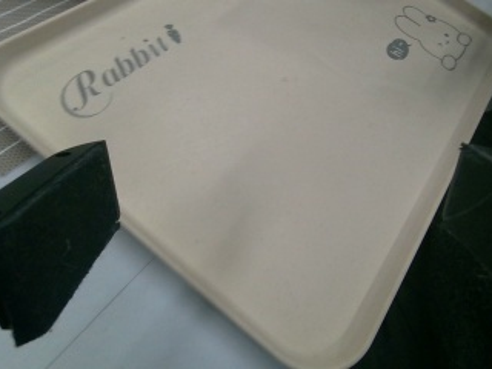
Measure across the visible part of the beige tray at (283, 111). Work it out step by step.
Real size ~ 27.5 cm
Edges: (48, 23), (433, 211)
Size in the image = sqrt((433 - 48)**2 + (211 - 23)**2) = 428 px
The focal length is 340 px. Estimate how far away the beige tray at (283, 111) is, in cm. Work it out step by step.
Depth = focal length * real size / size in the image = 340 * 27.5 / 428 = 21.8 cm
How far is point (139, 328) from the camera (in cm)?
15.7
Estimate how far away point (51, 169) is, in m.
0.070
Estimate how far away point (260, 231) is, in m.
0.189
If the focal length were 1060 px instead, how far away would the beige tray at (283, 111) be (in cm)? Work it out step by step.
Depth = focal length * real size / size in the image = 1060 * 27.5 / 428 = 68.1 cm
